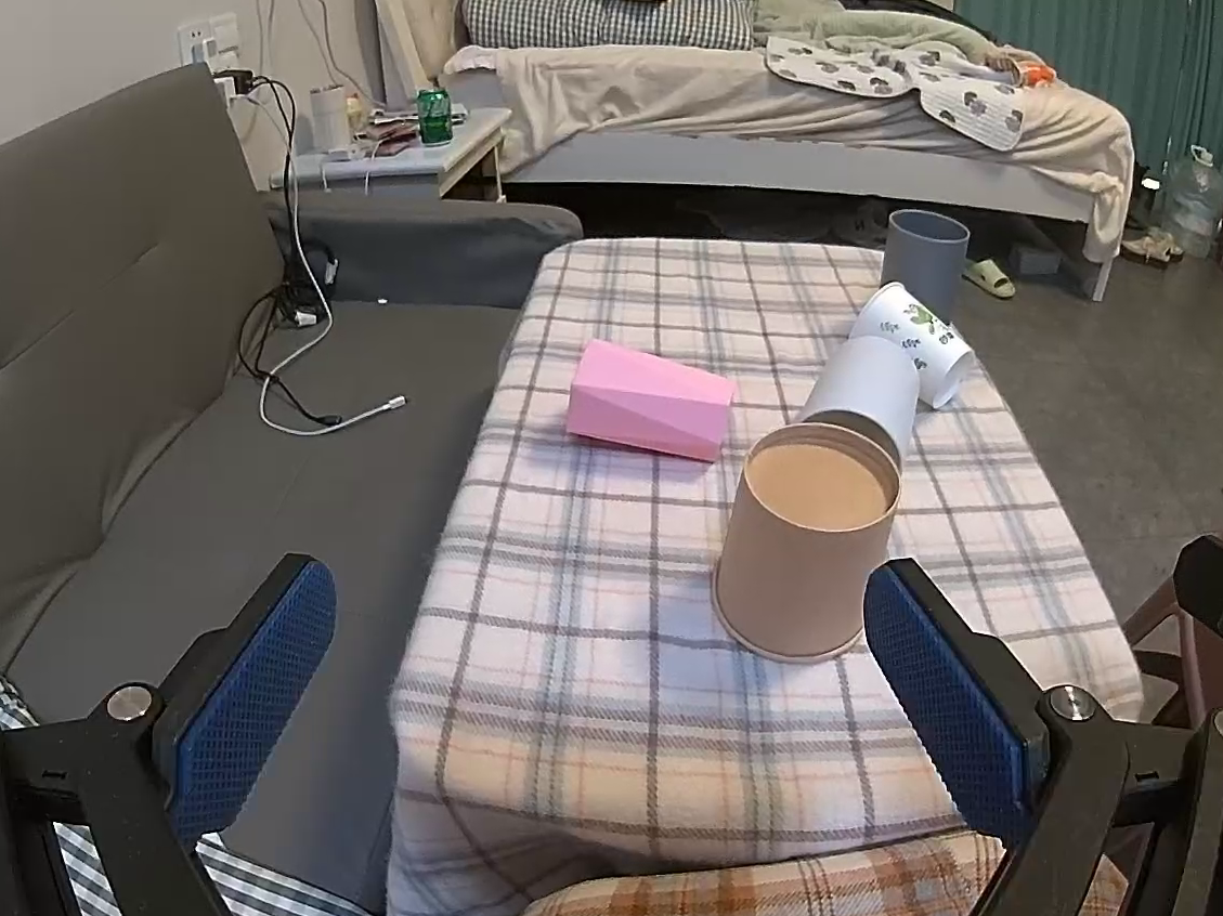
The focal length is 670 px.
### The pink faceted cup seen at <650, 398> doesn't move. Which way, right or left, does the white cup seen at <861, 393> need to travel in the image to reach it?
Left.

### To reach the tan paper cup seen at <802, 539>, which is stationary, would the pink faceted cup seen at <650, 398> move closer to the camera or farther from the camera?
Closer.

### To get to the pink faceted cup seen at <650, 398>, must the grey cup seen at <926, 263> move right or left in the picture?
Left.

### Would a 8 centimetres gap between the fingers be wide enough for the pink faceted cup seen at <650, 398>? Return a boolean.
True

### Does the grey cup seen at <926, 263> have to move farther from or closer to the camera to get to the tan paper cup seen at <802, 539>?
Closer.

### Which horizontal direction should the leaf-print cup seen at <915, 339> be moved so that it is in the centre of the image, not off to one side?
Left.

### Picture-wise, does getting the tan paper cup seen at <802, 539> to the grey cup seen at <926, 263> require moving it down or up?
Up.

